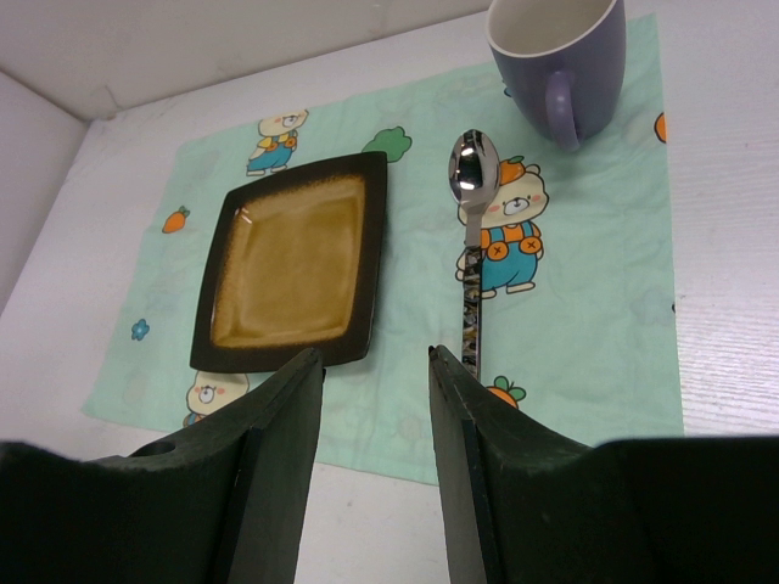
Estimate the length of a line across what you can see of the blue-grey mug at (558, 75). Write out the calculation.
True size ≈ 7.8 cm
Edge pixels: (502, 75), (622, 75)
Apparent size = 622 − 502 = 120 px
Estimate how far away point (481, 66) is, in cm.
43.4
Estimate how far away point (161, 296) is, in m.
0.532
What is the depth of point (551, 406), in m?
0.301
